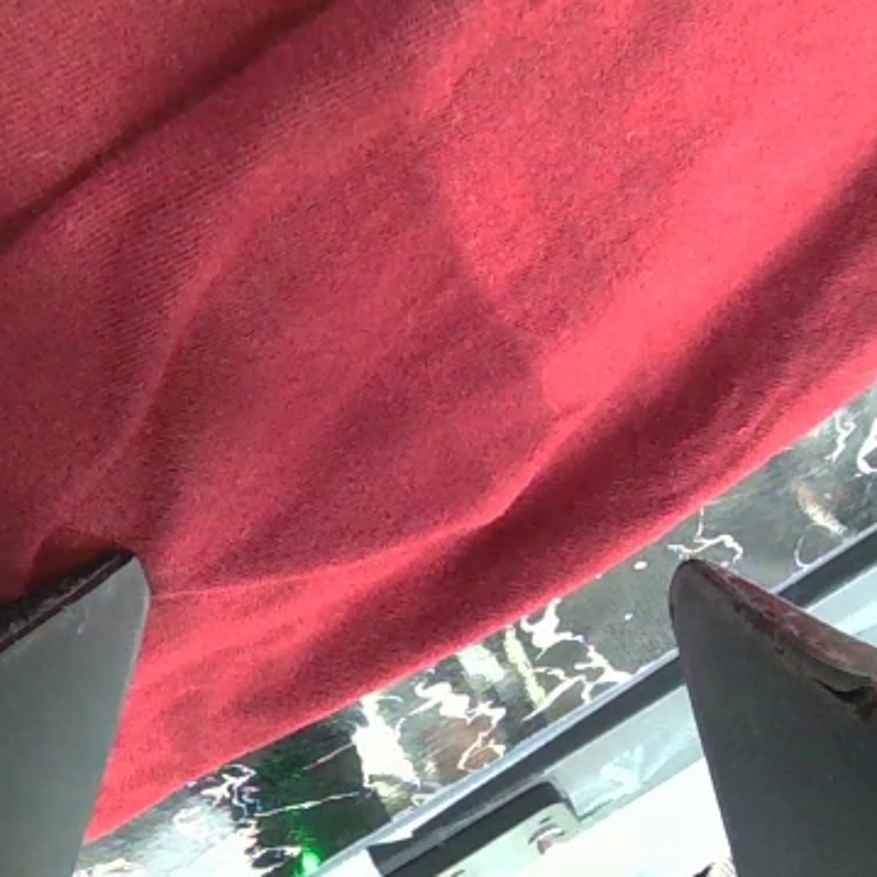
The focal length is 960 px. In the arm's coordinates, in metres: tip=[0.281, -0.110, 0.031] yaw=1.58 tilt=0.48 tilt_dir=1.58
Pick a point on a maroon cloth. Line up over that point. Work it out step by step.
Maroon cloth: at (360, 228)
Where the gripper would land: (363, 518)
Offset right in the image ≈ 0.004 m
Offset up in the image ≈ 0.052 m
Image right, in the arm's axes = (cos(yaw), sin(yaw)) = (cos(1.58), sin(1.58)) = (-0.009, 1.000)
Image up, in the arm's axes = (-sin(yaw), cos(yaw)) = (-1.000, -0.009)
Move = offset right × image right + offset up × image up = 0.004 × (-0.009, 1.000) + 0.052 × (-1.000, -0.009) = (-0.052, 0.004) m
New position = tip + move = (0.281, -0.110) + (-0.052, 0.004) = (0.229, -0.106) m
Length of the move = √((-0.052)² + 0.004²) = 0.052 m
Lined up to begin with (within 0.02 m)? 0.052 ≥ 0.02, so no
